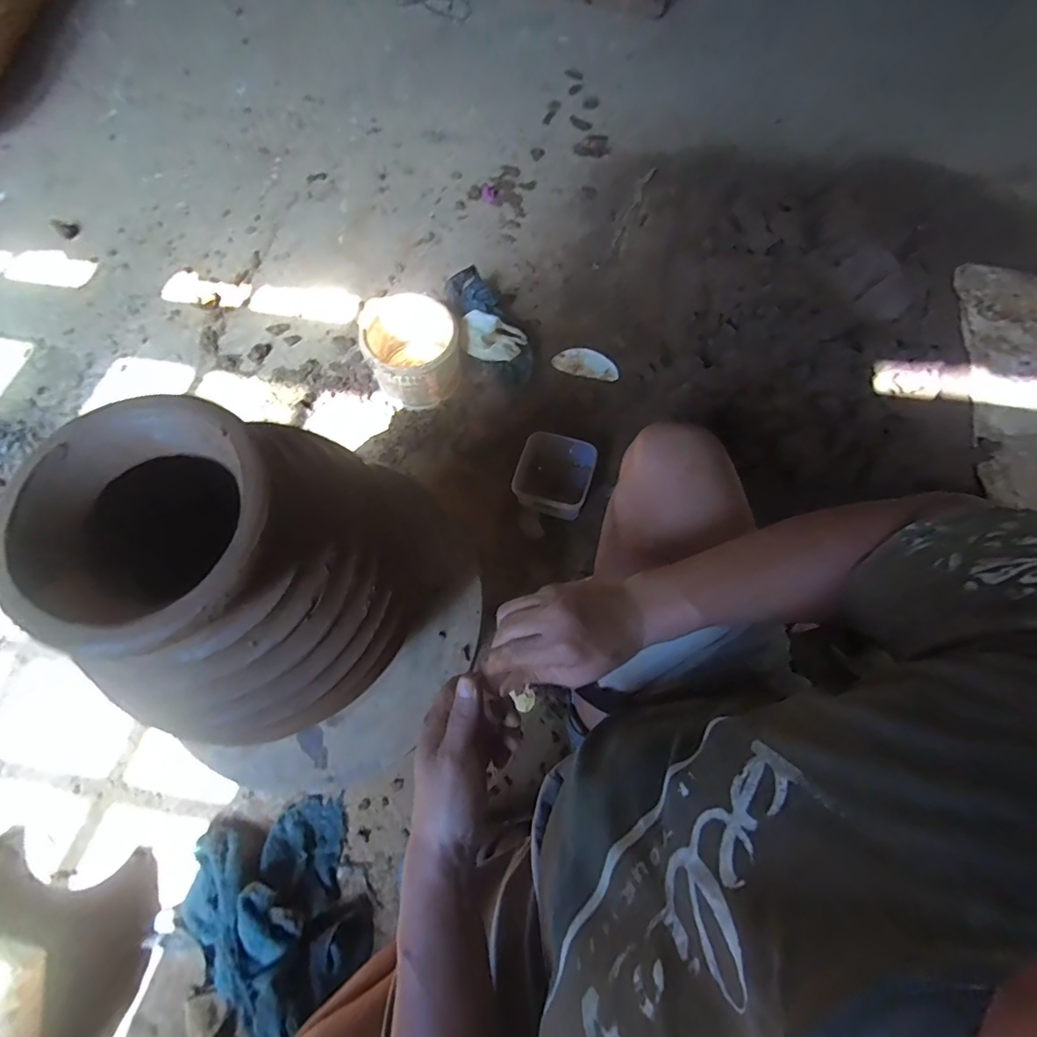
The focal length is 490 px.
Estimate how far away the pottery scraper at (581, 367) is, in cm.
104.3
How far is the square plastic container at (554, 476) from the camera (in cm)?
91.1
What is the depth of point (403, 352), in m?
0.899
